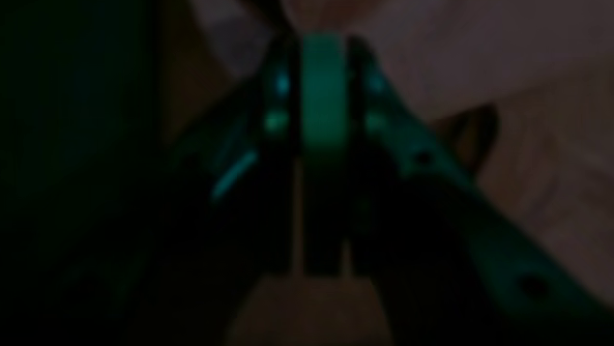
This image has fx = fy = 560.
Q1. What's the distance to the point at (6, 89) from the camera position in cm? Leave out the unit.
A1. 19.3

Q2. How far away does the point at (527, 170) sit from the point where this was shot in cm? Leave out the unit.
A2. 24.2

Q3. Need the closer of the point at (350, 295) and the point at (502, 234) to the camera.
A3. point at (502, 234)

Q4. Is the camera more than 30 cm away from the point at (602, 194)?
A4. no

